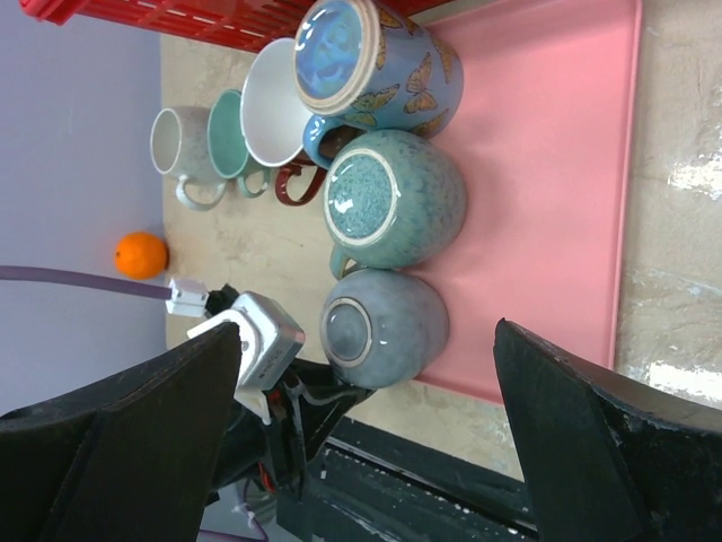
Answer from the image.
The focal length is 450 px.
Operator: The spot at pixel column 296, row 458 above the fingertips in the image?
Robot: No.
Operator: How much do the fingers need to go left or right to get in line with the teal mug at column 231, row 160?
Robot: Left 15.9 cm.
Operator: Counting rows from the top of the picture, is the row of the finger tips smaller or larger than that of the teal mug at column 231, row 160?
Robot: Larger.
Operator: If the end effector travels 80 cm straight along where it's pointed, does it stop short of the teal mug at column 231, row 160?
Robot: No.
